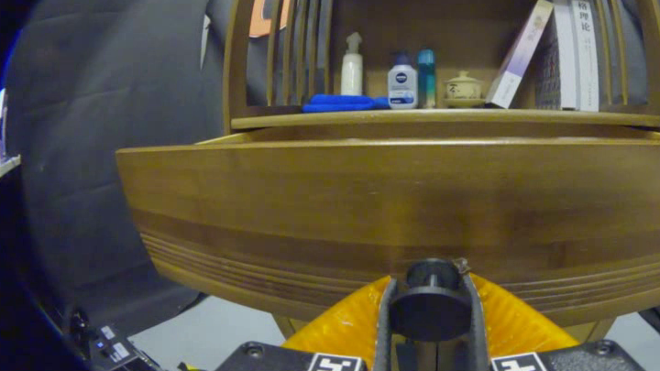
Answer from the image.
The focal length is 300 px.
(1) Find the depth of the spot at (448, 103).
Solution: 501 mm
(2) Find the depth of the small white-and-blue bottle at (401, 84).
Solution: 547 mm
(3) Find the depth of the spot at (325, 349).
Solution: 89 mm
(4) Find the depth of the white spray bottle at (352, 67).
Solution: 574 mm
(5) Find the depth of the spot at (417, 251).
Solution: 144 mm
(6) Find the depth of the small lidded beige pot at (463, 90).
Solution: 472 mm
